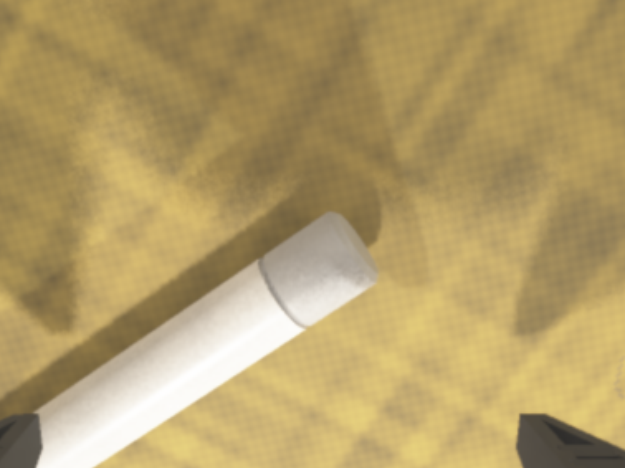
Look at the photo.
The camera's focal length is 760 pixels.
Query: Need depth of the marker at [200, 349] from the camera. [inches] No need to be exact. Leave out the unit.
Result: 4
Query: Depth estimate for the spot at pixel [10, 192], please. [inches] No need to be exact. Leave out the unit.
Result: 4
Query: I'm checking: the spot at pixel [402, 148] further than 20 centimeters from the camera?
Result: no
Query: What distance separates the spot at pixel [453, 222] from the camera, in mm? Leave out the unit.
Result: 118
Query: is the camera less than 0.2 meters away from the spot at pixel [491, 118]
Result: yes
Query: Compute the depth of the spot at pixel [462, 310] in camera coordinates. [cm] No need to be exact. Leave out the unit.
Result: 12
